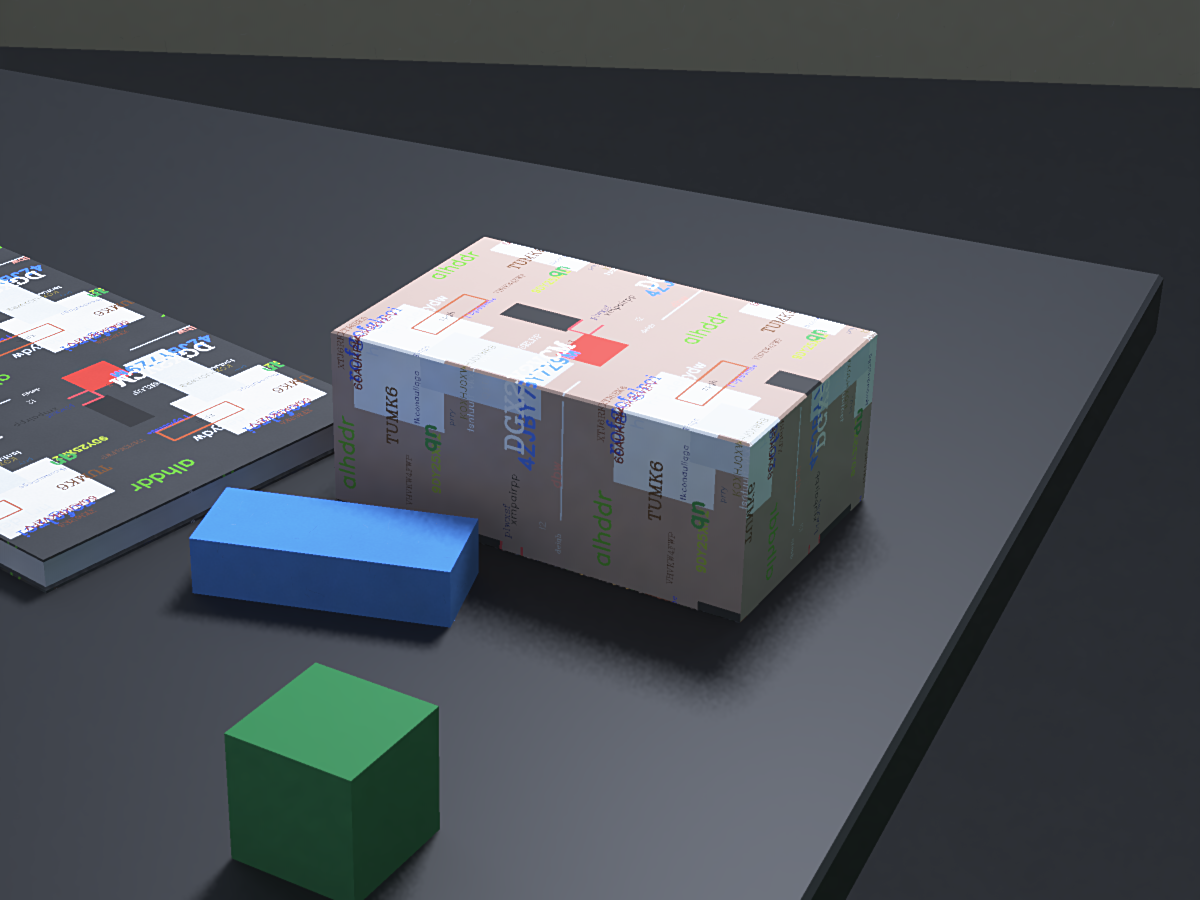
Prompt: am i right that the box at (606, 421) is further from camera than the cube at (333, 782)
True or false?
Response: True

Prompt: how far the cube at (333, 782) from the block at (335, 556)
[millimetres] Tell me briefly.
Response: Best guess: 152 millimeters.

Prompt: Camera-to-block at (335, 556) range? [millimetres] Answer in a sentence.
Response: The camera is 789 millimeters from the block at (335, 556).

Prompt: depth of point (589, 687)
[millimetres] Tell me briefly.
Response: Maybe 762 millimeters.

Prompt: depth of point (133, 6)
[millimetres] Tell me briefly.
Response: Maybe 3805 millimeters.

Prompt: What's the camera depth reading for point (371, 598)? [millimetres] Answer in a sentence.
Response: It's roughly 793 millimeters from the lens.

